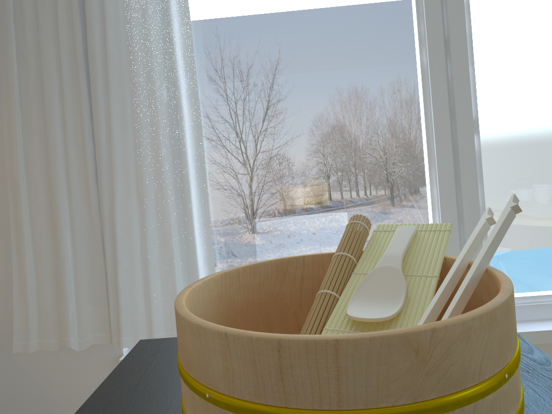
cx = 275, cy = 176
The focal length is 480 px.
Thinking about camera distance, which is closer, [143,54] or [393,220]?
[143,54]

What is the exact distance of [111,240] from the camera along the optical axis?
175 centimetres

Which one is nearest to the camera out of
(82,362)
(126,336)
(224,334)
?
(224,334)

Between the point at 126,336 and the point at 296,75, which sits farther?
the point at 296,75

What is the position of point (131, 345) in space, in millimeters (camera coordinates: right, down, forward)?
(-521, 609, 1725)

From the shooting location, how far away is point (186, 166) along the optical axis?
176cm

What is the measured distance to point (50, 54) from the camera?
178 cm

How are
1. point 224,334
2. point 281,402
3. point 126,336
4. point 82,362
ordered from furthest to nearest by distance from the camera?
point 82,362 > point 126,336 > point 224,334 > point 281,402

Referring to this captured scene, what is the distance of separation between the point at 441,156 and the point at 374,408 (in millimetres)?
1619

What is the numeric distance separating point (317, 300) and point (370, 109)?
1.40 meters

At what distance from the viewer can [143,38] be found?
1761 millimetres

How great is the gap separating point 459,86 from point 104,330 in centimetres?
164

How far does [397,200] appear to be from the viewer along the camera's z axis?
191cm

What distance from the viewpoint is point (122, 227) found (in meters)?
1.74

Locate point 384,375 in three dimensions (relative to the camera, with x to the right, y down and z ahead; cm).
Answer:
(9, 16, 37)

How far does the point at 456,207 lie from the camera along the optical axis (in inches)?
75.8

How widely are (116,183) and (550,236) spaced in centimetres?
169

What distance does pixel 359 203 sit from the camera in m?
1.92

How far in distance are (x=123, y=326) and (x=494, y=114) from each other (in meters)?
1.63

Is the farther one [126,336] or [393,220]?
[393,220]

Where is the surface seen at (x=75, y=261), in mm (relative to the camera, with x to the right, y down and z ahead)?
(-747, 314, 1780)

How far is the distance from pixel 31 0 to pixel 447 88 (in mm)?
1625

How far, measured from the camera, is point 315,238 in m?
1.93
